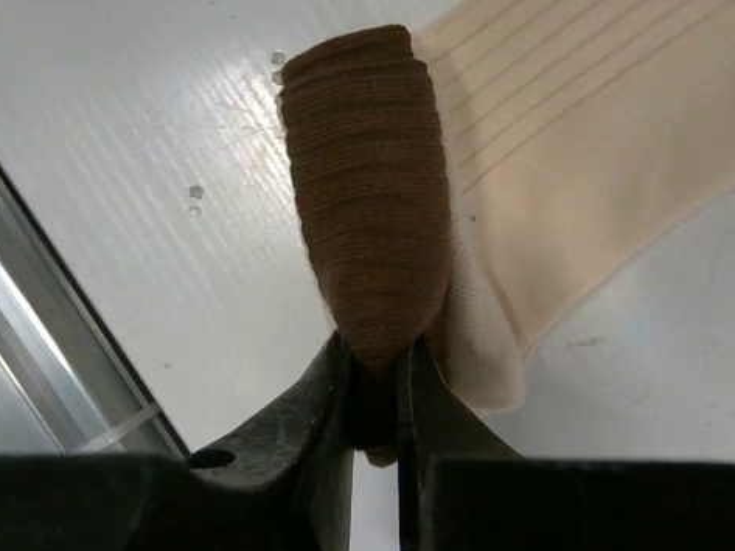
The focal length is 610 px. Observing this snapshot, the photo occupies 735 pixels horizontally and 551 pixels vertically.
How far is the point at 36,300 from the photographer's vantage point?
0.185m

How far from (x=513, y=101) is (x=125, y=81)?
0.105 meters

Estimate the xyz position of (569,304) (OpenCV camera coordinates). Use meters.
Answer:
(0.053, 0.008, 0.158)

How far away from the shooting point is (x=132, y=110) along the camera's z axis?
0.170 m

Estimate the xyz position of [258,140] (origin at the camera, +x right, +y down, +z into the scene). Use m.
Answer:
(-0.029, -0.036, 0.166)

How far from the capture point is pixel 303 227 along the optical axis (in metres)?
0.136

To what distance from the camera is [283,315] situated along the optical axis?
173 millimetres

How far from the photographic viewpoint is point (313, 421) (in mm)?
89

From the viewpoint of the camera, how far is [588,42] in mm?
148

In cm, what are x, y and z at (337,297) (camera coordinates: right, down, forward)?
(-0.6, 0.5, 13.1)

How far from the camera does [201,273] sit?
17.5 centimetres

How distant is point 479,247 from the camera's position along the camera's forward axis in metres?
0.155

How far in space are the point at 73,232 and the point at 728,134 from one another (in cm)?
17.8

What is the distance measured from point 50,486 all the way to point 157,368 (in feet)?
0.508

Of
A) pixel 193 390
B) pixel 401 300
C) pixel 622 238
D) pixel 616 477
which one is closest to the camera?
pixel 616 477

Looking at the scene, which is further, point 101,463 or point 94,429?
point 94,429

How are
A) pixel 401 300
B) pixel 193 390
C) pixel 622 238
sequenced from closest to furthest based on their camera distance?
pixel 401 300 < pixel 622 238 < pixel 193 390

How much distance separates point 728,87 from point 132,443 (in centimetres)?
19.1

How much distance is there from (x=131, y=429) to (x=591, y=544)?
0.180 metres

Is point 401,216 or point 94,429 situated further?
point 94,429

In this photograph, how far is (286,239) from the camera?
16.9 cm

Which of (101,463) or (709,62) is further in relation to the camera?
(709,62)

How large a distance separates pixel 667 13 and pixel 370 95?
78 millimetres
